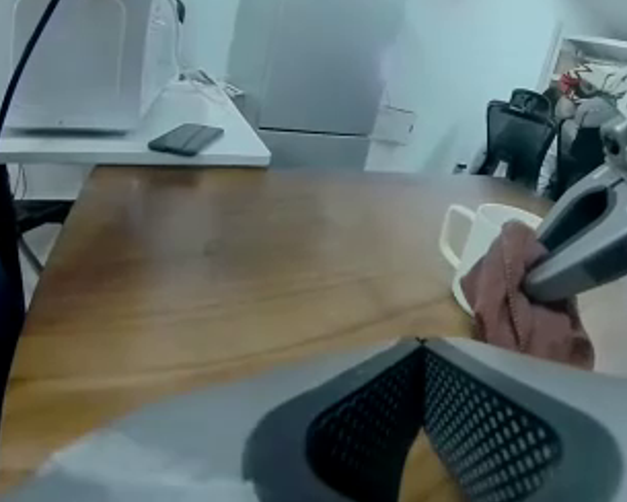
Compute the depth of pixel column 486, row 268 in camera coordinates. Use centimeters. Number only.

19.6

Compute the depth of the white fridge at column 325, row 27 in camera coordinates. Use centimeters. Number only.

88.2

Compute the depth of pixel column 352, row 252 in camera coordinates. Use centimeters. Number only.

36.2

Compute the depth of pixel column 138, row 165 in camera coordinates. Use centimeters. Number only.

45.7

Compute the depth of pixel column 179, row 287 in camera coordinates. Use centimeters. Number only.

27.9

